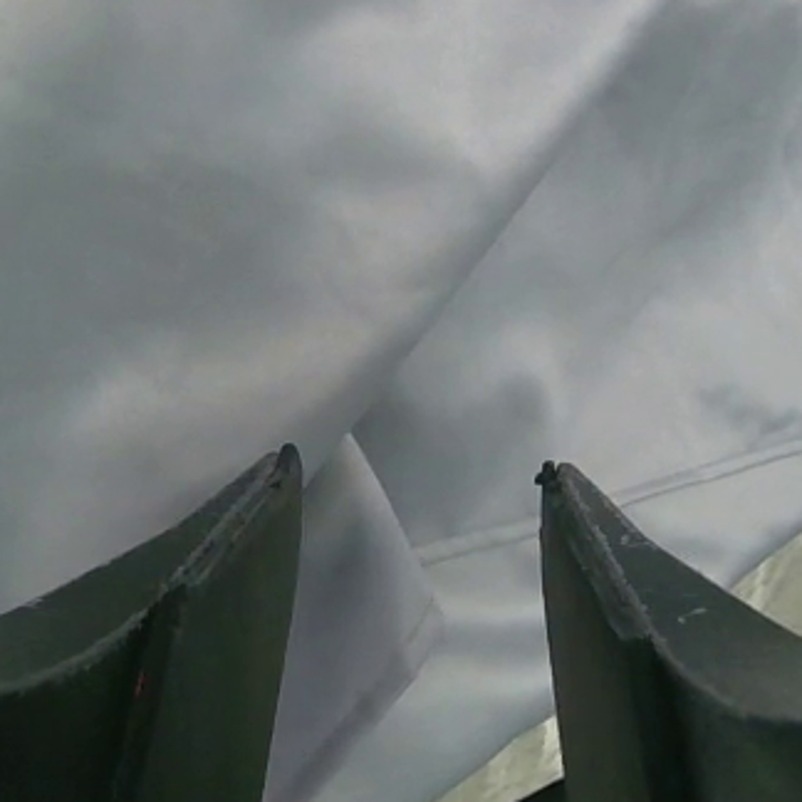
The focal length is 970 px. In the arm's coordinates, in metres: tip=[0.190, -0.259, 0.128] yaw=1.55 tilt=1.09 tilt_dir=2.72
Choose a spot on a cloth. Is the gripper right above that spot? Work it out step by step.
Cloth: at (152, 125)
Where the gripper would land: (160, 459)
Error right in the picture ≈ -0.030 m
Error up in the picture ≈ 0.059 m
Picture right, in the arm's axes = (cos(yaw), sin(yaw)) = (cos(1.55), sin(1.55)) = (0.021, 1.000)
Picture up, in the arm's axes = (-sin(yaw), cos(yaw)) = (-1.000, 0.021)
Move = error right × picture right + error up × picture up = -0.030 × (0.021, 1.000) + 0.059 × (-1.000, 0.021) = (-0.060, -0.029) m
Target = tip + move = (0.190, -0.259) + (-0.060, -0.029) = (0.130, -0.288) m
Length of the move = √((-0.060)² + (-0.029)²) = 0.067 m
Lined up (within 0.02 m)? 0.067 ≥ 0.02, so no
